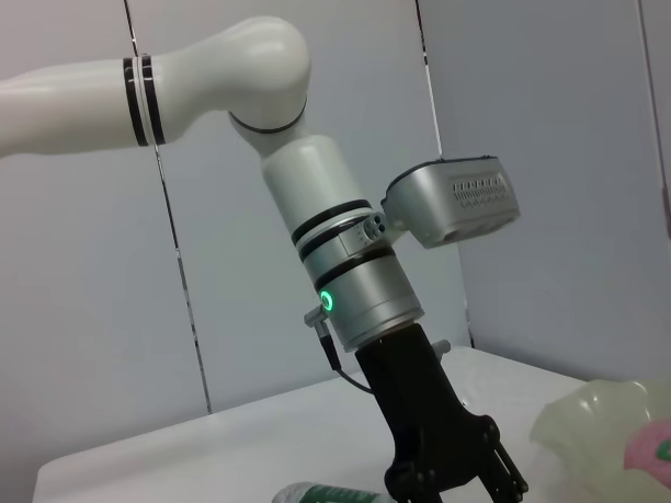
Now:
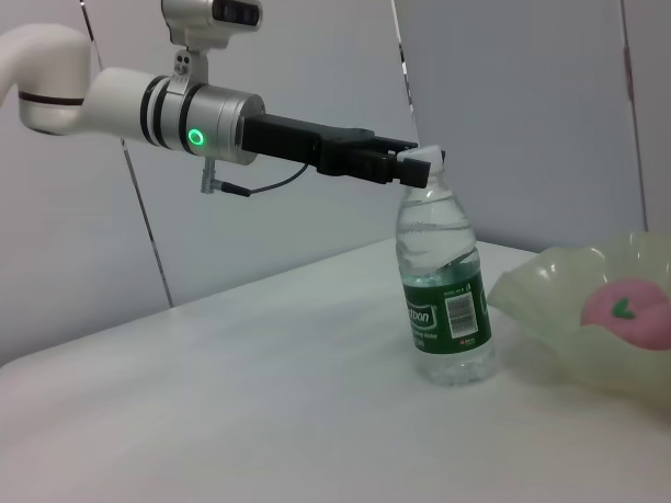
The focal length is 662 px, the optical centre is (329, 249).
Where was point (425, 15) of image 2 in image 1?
[468, 144]
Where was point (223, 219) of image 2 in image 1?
[266, 327]
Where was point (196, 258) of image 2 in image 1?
[238, 364]
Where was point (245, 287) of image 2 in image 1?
[283, 396]
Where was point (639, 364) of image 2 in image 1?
out of view
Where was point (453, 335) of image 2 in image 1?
hidden
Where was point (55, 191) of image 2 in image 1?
[111, 294]
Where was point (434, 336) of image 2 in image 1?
hidden
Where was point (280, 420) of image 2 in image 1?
out of view
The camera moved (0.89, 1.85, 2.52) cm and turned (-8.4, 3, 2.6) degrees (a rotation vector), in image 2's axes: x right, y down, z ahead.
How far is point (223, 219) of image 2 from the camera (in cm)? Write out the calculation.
Same point in image 1: (266, 327)
Lens distortion: small
Without the rotation = (266, 327) rotated by (8.4, -3, -2.6) degrees = (233, 233)
Parallax in y = 233 − 219 = 14 px
Pixels from centre = 233 − 249 = -16 px
Depth = (focal length × move down − pixels from centre × move ahead) ÷ parallax = (662 × 1.85 − (-16) × 2.52) ÷ 14 = (1224.7 − (-40.32)) ÷ 14 = 1265.02 ÷ 14 = 90.4 cm
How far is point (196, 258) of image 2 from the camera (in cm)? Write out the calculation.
Same point in image 1: (238, 364)
Lens distortion: small
Without the rotation = (238, 364) rotated by (8.4, -3, -2.6) degrees = (207, 271)
Parallax in y = 271 − 258 = 13 px
Pixels from centre = 271 − 249 = 22 px
Depth = (focal length × move down − pixels from centre × move ahead) ÷ parallax = (662 × 1.85 − 22 × 2.52) ÷ 13 = (1224.7 − 55.44) ÷ 13 = 1169.26 ÷ 13 = 89.9 cm
